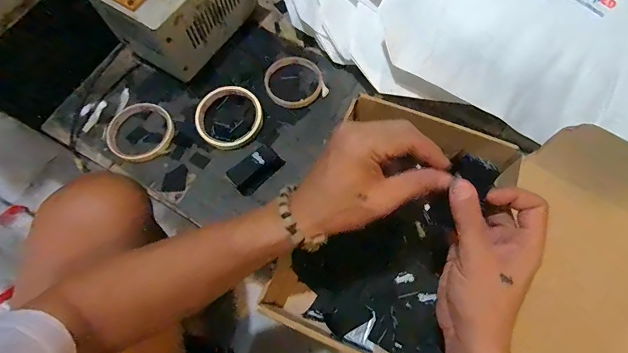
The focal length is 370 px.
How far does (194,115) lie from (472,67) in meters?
0.372

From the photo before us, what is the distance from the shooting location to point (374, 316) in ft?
1.371

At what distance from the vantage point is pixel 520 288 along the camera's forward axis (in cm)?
26.5

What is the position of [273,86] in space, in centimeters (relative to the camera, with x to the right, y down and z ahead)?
(-5.8, -13.0, 53.7)

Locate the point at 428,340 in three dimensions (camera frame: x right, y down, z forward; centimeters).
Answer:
(12.3, 17.5, 39.9)

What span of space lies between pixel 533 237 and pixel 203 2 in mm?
453

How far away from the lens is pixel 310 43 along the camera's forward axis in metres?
0.583

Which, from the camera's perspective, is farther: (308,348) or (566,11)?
(308,348)

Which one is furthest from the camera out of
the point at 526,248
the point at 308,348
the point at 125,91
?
the point at 308,348

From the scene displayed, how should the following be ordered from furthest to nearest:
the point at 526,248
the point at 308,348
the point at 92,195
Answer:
the point at 308,348 → the point at 92,195 → the point at 526,248

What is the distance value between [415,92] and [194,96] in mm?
305

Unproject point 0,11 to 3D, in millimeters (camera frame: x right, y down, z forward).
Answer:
(-464, -246, 582)

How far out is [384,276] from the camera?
1.410ft

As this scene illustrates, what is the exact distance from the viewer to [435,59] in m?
0.456

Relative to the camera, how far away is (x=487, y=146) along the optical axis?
42.5 cm

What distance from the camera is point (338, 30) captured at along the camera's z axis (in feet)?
1.717

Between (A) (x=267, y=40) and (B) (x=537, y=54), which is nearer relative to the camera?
(B) (x=537, y=54)

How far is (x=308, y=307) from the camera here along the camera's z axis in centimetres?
42.5

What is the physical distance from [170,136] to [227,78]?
11.5 cm

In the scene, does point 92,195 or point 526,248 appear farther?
point 92,195

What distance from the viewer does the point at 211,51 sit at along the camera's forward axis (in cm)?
54.8

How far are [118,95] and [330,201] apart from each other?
420 millimetres

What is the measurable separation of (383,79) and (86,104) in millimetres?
420
